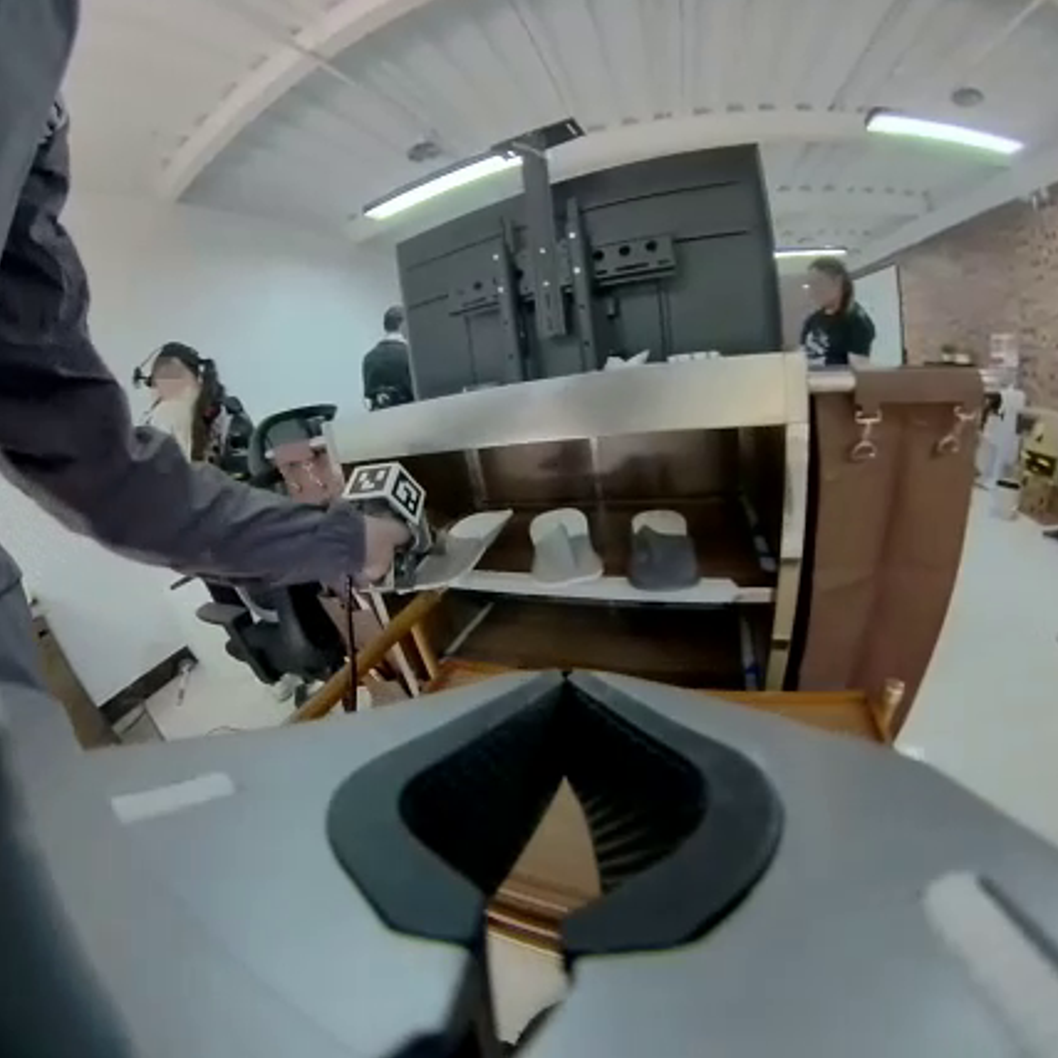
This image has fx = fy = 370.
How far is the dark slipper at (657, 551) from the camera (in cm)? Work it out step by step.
Actual size ≈ 9.7 cm
Opposite edges: (630, 551), (695, 551)
Size in pixels = 695 − 630 = 65 px
Depth = focal length × actual size ÷ size in pixels = 370 × 9.7 ÷ 65 = 55.2 cm
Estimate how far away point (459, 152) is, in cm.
209.6
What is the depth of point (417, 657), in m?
0.772
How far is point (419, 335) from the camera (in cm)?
118.7
